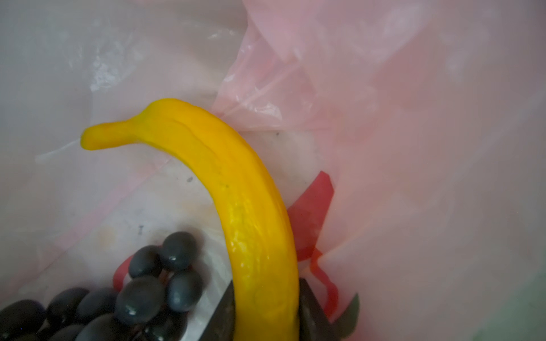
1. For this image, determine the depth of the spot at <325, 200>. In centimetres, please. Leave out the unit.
10.4
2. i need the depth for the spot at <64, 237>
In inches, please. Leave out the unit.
4.7
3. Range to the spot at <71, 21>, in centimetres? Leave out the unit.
14.0
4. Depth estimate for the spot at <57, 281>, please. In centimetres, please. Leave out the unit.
11.7
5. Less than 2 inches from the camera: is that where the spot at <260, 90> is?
no
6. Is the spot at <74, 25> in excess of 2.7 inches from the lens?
yes
